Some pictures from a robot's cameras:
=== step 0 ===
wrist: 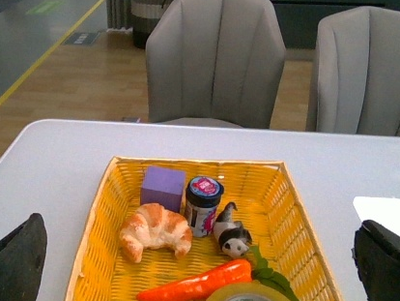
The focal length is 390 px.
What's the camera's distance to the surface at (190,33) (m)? 1.239
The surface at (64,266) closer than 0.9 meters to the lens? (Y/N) Y.
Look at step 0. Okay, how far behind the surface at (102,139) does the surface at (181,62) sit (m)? 0.496
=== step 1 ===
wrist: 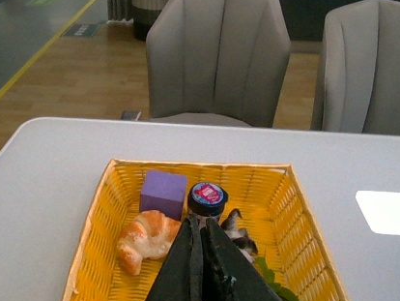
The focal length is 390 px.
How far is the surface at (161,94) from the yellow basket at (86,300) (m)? 0.963
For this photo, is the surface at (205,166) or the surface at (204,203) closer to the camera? surface at (204,203)
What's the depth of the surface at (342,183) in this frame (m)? 0.686
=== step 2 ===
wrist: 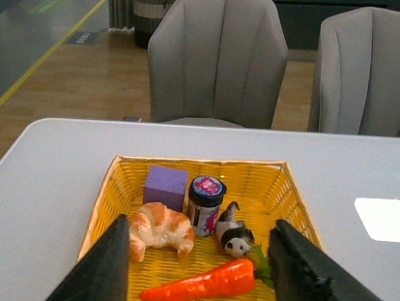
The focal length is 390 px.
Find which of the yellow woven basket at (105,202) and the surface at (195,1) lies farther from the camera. surface at (195,1)
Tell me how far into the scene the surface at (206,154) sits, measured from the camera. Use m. 0.766
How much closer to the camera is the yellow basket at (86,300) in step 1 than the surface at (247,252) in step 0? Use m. 0.108
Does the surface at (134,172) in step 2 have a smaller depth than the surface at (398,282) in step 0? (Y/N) N.
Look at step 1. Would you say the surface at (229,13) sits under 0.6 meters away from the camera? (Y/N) N.
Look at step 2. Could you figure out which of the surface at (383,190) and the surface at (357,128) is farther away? surface at (357,128)
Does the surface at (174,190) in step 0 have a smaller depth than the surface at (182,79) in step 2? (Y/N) Y.
